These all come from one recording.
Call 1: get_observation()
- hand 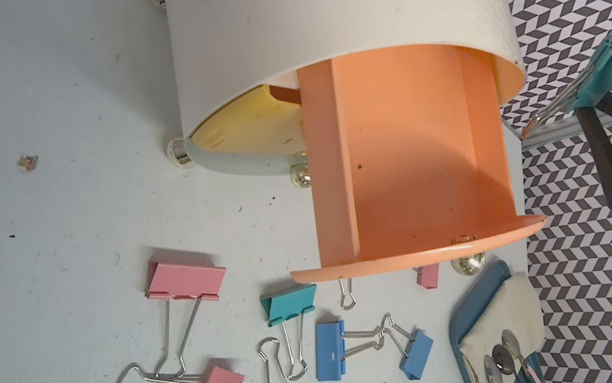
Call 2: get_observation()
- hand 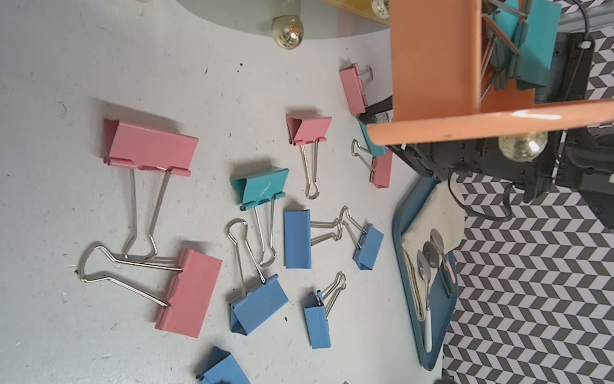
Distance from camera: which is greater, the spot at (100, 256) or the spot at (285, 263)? the spot at (285, 263)
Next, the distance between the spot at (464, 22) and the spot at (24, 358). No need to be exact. approx. 0.24 m
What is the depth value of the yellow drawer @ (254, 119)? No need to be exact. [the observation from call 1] approx. 0.23 m
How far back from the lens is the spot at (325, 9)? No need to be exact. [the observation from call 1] approx. 0.18 m
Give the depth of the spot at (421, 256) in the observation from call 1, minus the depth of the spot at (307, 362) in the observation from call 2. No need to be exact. -0.20 m
